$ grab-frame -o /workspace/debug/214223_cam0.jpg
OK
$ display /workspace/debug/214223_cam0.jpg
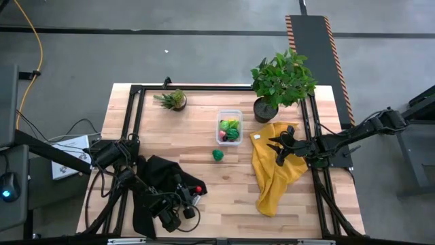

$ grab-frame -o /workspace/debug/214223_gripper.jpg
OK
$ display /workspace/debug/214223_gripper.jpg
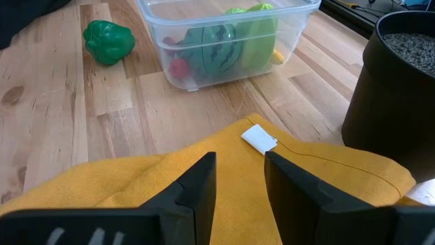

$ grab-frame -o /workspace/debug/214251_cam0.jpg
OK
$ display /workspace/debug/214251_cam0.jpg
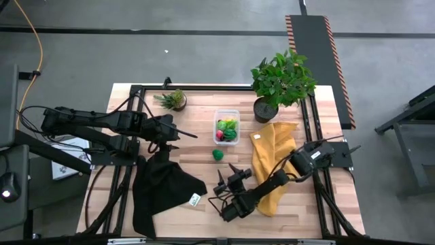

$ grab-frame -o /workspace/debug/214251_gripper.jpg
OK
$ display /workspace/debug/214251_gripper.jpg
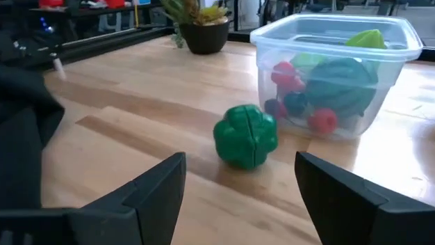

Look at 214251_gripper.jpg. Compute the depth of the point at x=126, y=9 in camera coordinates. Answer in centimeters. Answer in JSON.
{"estimate_cm": 238.4}

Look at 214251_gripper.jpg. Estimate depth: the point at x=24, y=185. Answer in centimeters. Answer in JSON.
{"estimate_cm": 16.1}

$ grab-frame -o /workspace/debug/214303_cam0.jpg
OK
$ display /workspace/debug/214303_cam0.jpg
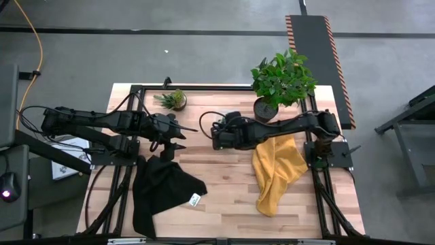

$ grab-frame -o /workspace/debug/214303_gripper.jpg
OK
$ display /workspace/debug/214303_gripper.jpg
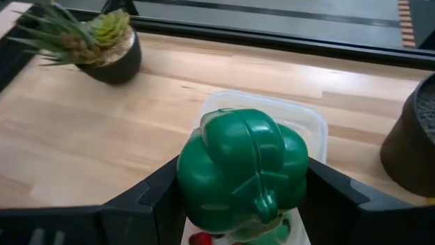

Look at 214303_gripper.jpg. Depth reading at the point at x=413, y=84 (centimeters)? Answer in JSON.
{"estimate_cm": 31.5}

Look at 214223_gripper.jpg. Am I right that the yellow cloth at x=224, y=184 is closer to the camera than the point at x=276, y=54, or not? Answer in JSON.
{"estimate": true}

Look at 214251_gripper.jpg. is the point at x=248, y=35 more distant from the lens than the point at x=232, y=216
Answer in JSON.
{"estimate": true}

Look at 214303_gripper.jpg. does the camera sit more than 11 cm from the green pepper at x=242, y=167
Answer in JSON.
{"estimate": false}

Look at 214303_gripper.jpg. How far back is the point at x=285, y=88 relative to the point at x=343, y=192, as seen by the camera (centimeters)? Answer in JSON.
{"estimate_cm": 27.4}

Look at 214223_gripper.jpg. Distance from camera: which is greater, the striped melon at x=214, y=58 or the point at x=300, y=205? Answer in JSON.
{"estimate": "striped melon at x=214, y=58"}

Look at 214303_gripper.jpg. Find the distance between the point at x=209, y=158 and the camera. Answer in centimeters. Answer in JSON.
{"estimate_cm": 7.2}

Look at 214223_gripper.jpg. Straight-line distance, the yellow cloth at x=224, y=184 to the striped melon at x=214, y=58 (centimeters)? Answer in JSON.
{"estimate_cm": 12.2}

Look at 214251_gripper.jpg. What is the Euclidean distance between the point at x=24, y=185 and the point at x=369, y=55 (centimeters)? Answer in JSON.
{"estimate_cm": 24.9}

